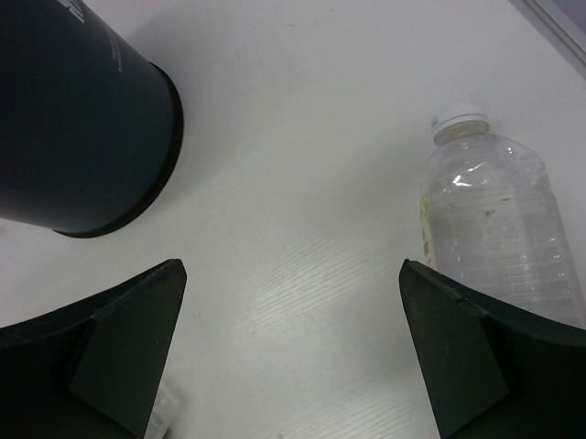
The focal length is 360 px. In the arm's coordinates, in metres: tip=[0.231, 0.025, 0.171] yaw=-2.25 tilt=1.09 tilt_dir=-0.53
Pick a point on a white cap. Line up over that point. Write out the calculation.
White cap: pixel (460, 119)
Going straight down, the gripper lands at: (348, 283)
Gap right in the image ≈ 0.093 m
Gap up in the image ≈ 0.117 m
Image right, in the arm's axes = (cos(yaw), sin(yaw)) = (cos(-2.25), sin(-2.25)) = (-0.628, -0.778)
Image up, in the arm's axes = (-sin(yaw), cos(yaw)) = (0.778, -0.628)
Move = gap right × image right + gap up × image up = 0.093 × (-0.628, -0.778) + 0.117 × (0.778, -0.628) = (0.033, -0.146) m
Goal = tip + move = (0.231, 0.025) + (0.033, -0.146) = (0.264, -0.121) m
Distance to move = √(0.033² + (-0.146)²) = 0.150 m
Already lined up (within 0.02 m)? 0.150 ≥ 0.02, so no
